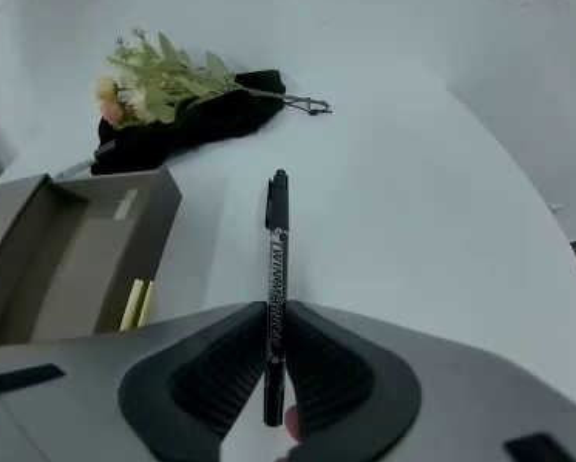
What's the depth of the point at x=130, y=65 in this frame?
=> about 8.8 in
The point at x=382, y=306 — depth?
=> about 6.5 in
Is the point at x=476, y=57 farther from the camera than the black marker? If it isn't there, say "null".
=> yes
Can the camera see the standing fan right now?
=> no
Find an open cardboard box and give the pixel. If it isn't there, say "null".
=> x=73, y=257
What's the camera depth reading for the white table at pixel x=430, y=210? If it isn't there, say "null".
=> about 7.8 in
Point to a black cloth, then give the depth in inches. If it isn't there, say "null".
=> x=195, y=129, 9.4 in
